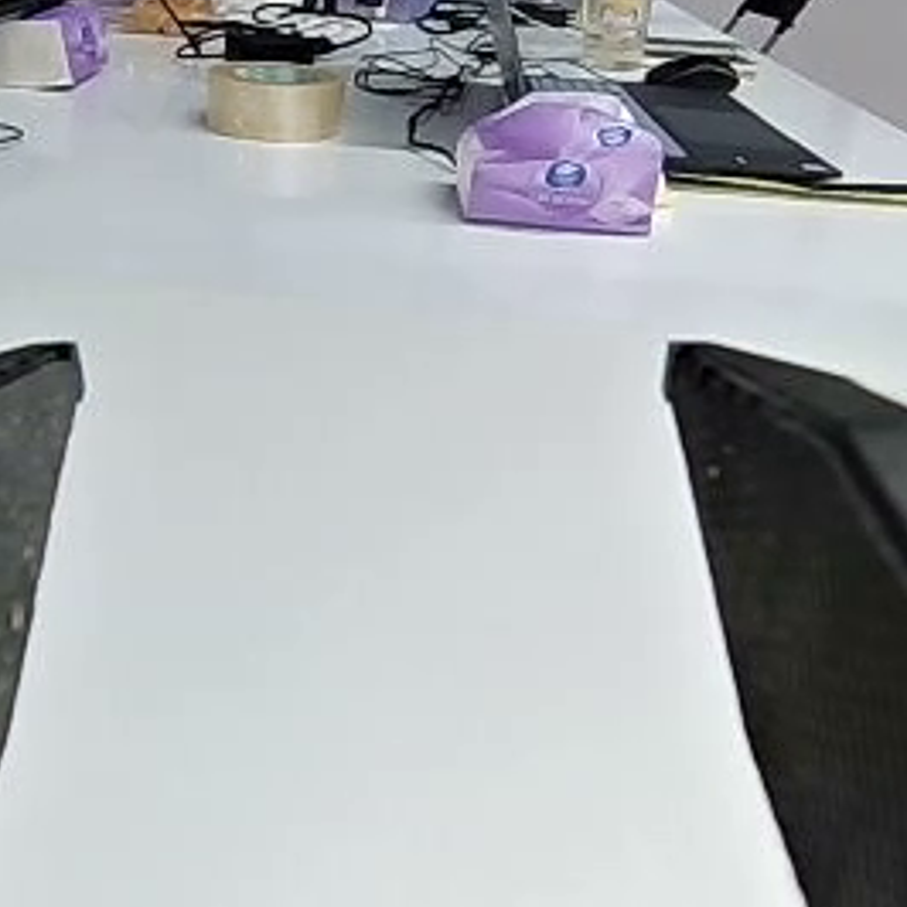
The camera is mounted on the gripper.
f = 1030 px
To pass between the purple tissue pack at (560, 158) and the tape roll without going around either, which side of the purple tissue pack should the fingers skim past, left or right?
left
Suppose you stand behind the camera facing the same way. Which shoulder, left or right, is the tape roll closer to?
left
